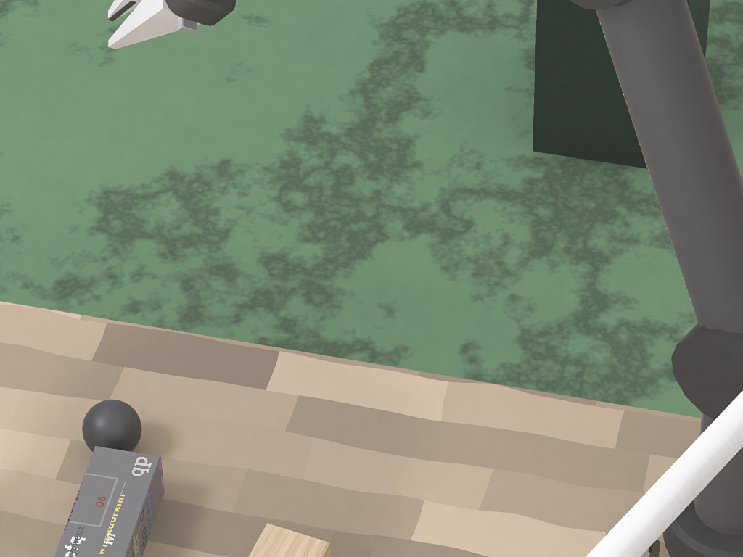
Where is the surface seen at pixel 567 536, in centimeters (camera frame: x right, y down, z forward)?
(12.8, 16.9, 202.2)

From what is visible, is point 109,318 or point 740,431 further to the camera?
point 109,318

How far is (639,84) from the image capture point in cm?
177.1

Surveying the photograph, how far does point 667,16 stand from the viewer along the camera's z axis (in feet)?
5.737

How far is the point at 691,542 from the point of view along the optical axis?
6.475 ft

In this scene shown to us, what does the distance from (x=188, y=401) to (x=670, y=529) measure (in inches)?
13.75

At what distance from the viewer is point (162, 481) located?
80.32 inches

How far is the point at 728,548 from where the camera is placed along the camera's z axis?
1967 millimetres

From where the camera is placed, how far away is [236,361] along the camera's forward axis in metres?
2.136

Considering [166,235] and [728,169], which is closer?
[728,169]

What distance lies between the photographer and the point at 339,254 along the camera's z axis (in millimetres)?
3257

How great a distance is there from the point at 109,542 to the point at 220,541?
0.277ft

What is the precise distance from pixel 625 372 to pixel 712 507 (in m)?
1.168

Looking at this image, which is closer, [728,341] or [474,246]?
[728,341]

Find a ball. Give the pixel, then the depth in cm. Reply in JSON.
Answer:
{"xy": [112, 426], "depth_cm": 204.7}

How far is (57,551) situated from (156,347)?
8.76 inches

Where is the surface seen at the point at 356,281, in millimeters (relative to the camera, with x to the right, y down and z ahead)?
(-16, 3, 3228)

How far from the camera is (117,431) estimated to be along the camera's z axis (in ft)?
6.719
